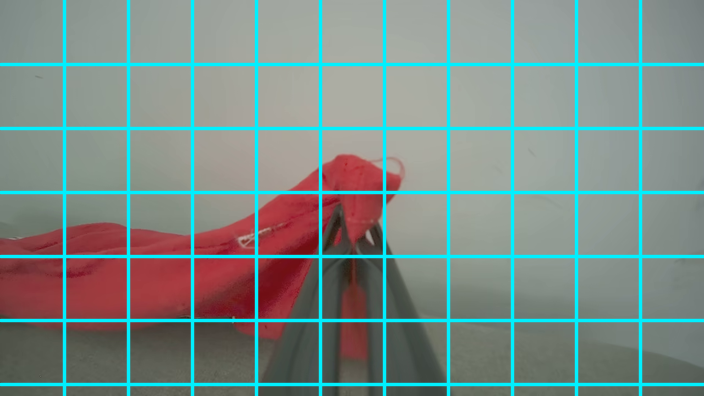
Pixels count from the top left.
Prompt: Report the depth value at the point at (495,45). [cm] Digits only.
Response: 23.8

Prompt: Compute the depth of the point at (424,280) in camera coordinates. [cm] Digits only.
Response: 39.2

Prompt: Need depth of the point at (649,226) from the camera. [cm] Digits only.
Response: 29.4

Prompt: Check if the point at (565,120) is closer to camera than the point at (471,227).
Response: Yes.

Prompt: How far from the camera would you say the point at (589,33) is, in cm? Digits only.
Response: 22.0

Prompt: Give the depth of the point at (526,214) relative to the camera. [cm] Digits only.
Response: 31.3

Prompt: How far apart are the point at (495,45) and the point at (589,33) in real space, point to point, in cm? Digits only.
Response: 7.7

